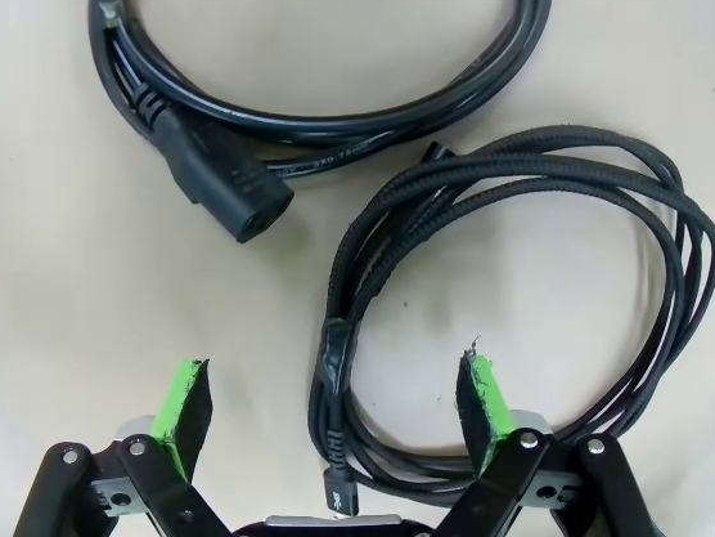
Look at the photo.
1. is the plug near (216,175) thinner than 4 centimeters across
yes
